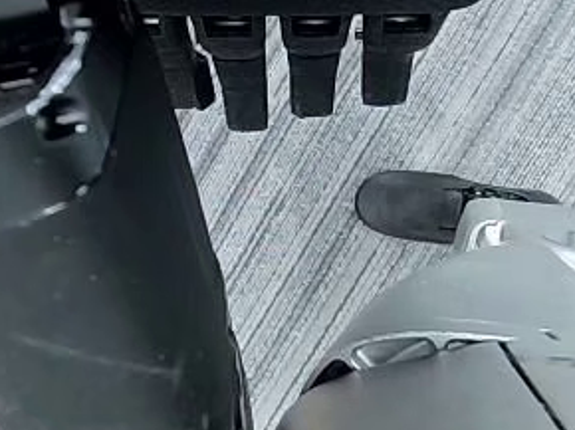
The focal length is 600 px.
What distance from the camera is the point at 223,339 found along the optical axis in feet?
0.28

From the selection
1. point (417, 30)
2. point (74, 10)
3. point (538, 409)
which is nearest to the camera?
point (74, 10)

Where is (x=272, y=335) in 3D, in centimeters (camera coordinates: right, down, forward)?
(-1.5, 12.1, 61.3)

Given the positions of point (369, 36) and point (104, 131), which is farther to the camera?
point (369, 36)

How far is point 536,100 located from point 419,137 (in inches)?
4.20

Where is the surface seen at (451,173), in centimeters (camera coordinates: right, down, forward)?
(15.3, -4.0, 56.6)

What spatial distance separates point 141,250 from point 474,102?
53.8cm

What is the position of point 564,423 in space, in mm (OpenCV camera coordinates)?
(37, 28, 85)

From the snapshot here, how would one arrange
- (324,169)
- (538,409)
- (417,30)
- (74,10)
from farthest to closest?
(324,169) → (417,30) → (538,409) → (74,10)

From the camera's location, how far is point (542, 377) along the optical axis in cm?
9.6

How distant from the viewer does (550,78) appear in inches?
21.38

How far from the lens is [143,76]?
0.208 ft

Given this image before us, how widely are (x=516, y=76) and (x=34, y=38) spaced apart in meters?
0.56

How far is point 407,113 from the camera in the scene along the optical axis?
57.0cm

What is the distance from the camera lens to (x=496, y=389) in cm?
9.4

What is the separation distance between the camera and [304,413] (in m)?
0.11

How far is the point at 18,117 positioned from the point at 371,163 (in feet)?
1.77

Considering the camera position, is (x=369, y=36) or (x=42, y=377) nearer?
(x=42, y=377)

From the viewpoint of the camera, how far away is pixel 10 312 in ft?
0.21

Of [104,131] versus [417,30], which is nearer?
[104,131]

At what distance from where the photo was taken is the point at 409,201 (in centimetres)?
55.6

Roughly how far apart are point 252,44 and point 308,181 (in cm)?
48.3
